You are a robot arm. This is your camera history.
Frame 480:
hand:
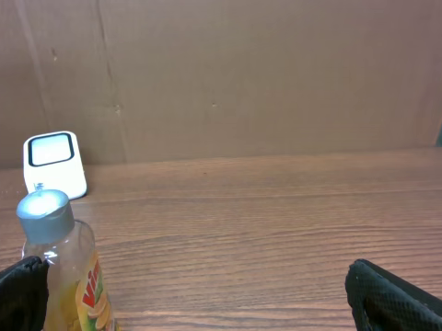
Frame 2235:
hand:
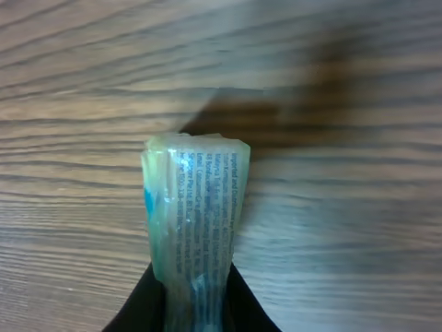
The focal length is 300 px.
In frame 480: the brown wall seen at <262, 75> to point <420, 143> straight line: 37.6 centimetres
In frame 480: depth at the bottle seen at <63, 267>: 18.3 centimetres
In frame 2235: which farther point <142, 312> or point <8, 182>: point <8, 182>
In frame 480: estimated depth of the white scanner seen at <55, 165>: 47.8 centimetres
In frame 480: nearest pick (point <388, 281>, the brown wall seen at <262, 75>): point <388, 281>
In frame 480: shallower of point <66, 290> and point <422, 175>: point <66, 290>
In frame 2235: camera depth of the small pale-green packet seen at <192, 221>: 6.9 centimetres
